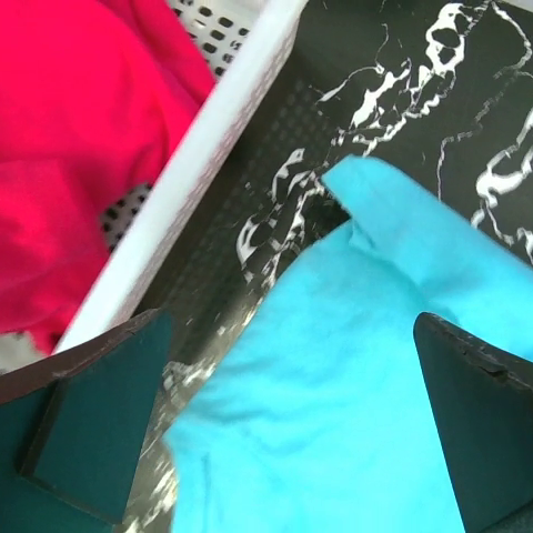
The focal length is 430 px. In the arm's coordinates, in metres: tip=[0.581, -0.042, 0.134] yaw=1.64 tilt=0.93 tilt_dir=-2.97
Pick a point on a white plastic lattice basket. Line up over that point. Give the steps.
White plastic lattice basket: pixel (254, 60)
Spot straight below the gripper: (319, 314)
Gap right in the image ≈ -0.018 m
Gap up in the image ≈ 0.103 m
Image right, in the arm's axes = (cos(yaw), sin(yaw)) = (cos(1.64), sin(1.64)) = (-0.069, 0.998)
Image up, in the arm's axes = (-sin(yaw), cos(yaw)) = (-0.998, -0.069)
Move = gap right × image right + gap up × image up = -0.018 × (-0.069, 0.998) + 0.103 × (-0.998, -0.069) = (-0.102, -0.025) m
Goal = tip + move = (0.581, -0.042) + (-0.102, -0.025) = (0.479, -0.067) m
Distance to move = √((-0.102)² + (-0.025)²) = 0.105 m
Already lined up (within 0.02 m)? 0.105 ≥ 0.02, so no
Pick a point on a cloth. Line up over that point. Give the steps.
Cloth: pixel (309, 433)
Spot straight below the gripper: (319, 314)
Gap right in the image ≈ -0.006 m
Gap up in the image ≈ -0.071 m
Image right, in the arm's axes = (cos(yaw), sin(yaw)) = (cos(1.64), sin(1.64)) = (-0.069, 0.998)
Image up, in the arm's axes = (-sin(yaw), cos(yaw)) = (-0.998, -0.069)
Move = gap right × image right + gap up × image up = -0.006 × (-0.069, 0.998) + (-0.071) × (-0.998, -0.069) = (0.071, -0.001) m
Goal = tip + move = (0.581, -0.042) + (0.071, -0.001) = (0.652, -0.043) m
Distance to move = √(0.071² + (-0.001)²) = 0.071 m
Already lined up (within 0.02 m)? 0.071 ≥ 0.02, so no
